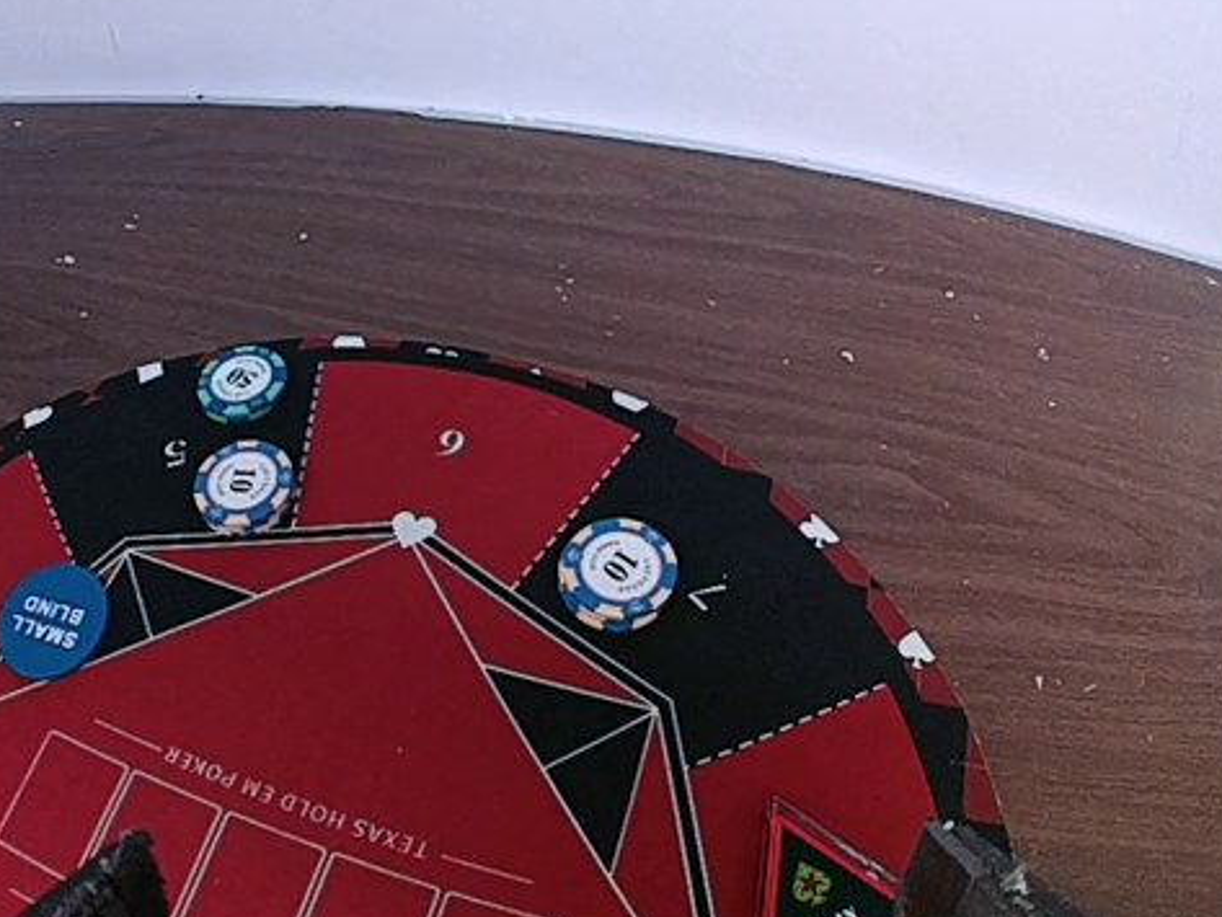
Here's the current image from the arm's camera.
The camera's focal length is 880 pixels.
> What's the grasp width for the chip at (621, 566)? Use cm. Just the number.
4.1
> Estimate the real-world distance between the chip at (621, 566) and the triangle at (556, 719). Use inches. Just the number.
2.3
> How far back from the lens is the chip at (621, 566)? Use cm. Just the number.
30.0
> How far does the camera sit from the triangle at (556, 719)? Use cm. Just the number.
27.4
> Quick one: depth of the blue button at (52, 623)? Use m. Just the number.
0.288
